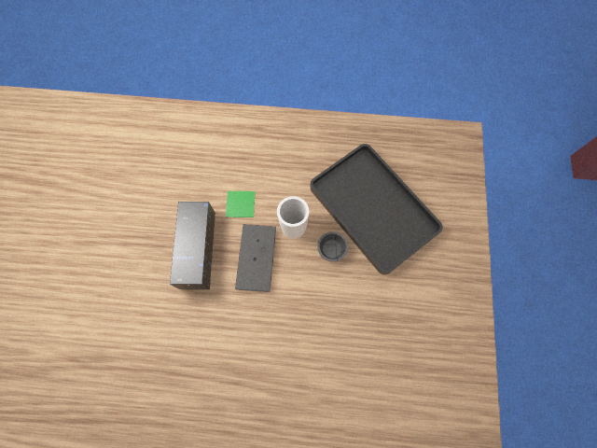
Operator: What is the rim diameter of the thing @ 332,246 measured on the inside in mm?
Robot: 44
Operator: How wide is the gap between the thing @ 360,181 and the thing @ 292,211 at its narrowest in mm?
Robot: 42
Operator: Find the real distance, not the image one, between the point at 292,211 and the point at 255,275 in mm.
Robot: 124
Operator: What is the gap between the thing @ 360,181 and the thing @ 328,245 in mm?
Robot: 12
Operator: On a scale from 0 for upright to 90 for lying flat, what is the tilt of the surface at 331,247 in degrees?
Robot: 90
